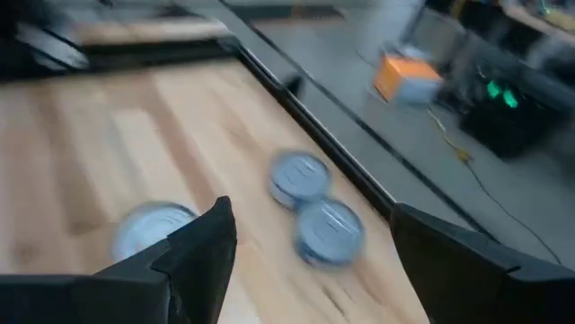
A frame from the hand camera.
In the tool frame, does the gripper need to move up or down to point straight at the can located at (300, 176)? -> down
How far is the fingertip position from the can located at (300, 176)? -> about 29.1 centimeters
